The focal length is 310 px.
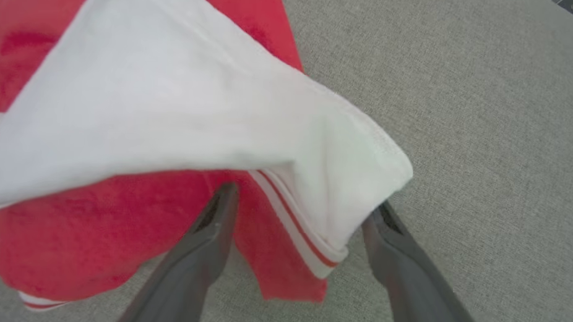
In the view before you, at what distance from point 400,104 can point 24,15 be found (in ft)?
0.64

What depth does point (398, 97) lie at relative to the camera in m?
0.19

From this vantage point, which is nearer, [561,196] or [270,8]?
[270,8]

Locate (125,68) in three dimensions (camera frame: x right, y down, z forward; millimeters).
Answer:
(-51, -29, 95)

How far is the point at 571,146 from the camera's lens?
21.6 centimetres

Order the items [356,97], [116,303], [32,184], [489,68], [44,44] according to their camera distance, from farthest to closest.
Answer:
[489,68] > [356,97] > [116,303] > [44,44] > [32,184]

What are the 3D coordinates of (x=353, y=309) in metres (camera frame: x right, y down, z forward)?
(0.035, 0.077, 0.163)

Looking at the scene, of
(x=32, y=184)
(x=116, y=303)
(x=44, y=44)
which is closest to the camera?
(x=32, y=184)

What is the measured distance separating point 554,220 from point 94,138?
0.26 metres

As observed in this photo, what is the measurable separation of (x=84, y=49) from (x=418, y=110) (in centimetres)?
17.9

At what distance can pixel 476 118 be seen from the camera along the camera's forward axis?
201 mm

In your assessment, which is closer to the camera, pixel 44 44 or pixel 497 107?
pixel 44 44

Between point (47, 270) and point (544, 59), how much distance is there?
0.35 meters

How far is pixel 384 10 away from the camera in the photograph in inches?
8.16

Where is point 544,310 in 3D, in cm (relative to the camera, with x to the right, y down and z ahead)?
(15.6, 9.1, 18.2)

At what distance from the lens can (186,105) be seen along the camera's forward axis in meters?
0.10

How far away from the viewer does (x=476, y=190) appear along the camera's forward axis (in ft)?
0.62

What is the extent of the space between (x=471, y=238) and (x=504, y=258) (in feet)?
0.08

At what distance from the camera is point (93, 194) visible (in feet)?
0.42

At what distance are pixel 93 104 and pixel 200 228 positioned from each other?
0.05 metres

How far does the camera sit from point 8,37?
11.8 cm

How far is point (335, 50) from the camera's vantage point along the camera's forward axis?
191 mm

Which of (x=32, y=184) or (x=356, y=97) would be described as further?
(x=356, y=97)
